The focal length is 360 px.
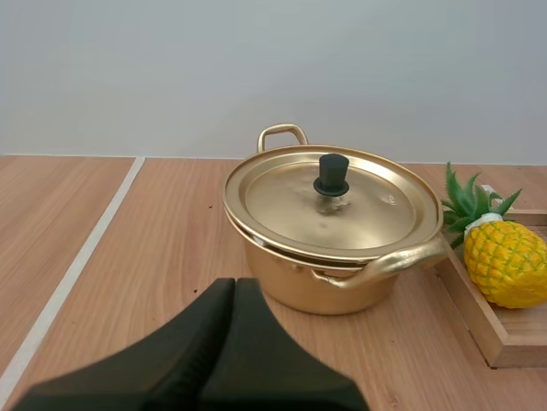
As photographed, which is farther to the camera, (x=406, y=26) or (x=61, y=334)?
(x=406, y=26)

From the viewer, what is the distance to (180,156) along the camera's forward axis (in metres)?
0.486

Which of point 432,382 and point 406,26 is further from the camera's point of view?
point 406,26

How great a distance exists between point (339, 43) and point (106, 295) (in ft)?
1.166

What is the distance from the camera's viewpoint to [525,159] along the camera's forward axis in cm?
50.2

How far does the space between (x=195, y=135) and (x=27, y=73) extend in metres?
0.205

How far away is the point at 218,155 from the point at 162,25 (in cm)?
16.9

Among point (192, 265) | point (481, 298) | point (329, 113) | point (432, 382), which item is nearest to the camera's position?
point (432, 382)

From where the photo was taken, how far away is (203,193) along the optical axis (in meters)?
0.414

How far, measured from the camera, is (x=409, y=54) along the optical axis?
1.370 feet

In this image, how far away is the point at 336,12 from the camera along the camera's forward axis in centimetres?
39.0

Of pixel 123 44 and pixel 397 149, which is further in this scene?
pixel 397 149

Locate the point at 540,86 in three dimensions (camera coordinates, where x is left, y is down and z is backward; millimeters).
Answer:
(-336, -150, -444)

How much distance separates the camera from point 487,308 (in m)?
0.253

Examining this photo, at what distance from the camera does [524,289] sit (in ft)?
0.804

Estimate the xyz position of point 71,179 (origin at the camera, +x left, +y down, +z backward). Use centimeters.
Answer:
(24.3, -3.1, -42.8)

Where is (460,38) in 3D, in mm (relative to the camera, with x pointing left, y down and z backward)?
(-217, -194, -409)

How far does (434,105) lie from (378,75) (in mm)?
87

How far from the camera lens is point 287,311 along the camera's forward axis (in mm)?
276

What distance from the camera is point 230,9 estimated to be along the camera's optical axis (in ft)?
1.267

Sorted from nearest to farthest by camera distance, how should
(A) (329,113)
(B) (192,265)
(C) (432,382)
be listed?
1. (C) (432,382)
2. (B) (192,265)
3. (A) (329,113)

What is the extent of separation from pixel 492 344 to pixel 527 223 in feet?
0.605

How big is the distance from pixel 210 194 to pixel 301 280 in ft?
0.666
